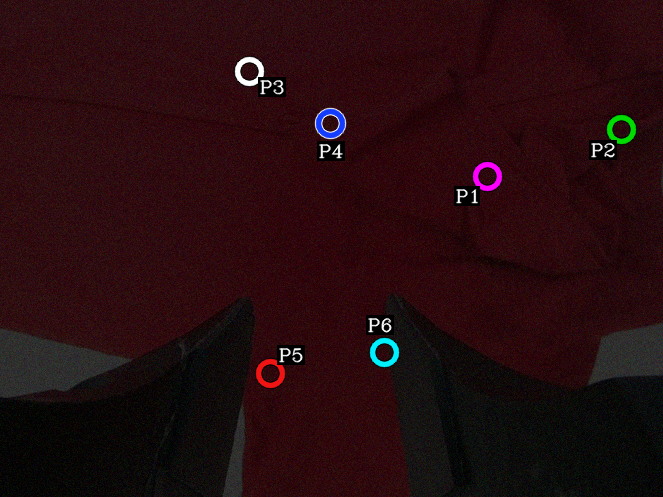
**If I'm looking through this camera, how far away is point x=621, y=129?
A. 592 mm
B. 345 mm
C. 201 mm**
C

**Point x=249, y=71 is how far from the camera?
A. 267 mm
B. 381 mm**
A

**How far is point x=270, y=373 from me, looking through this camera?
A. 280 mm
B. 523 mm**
A

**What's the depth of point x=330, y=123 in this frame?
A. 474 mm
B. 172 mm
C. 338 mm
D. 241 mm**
D

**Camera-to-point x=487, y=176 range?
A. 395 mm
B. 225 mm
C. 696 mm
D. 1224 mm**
B

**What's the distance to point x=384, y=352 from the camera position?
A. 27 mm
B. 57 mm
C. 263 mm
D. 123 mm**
C

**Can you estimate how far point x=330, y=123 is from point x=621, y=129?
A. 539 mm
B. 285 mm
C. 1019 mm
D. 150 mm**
D

